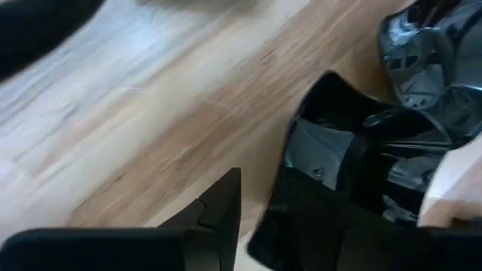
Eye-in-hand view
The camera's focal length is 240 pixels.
<question>How distant is the glossy black dish @ (x=340, y=143) from the gripper fingertips? Report lengths in centimetres. Reply in plain English.</question>
<answer>The gap is 3.9 cm.</answer>
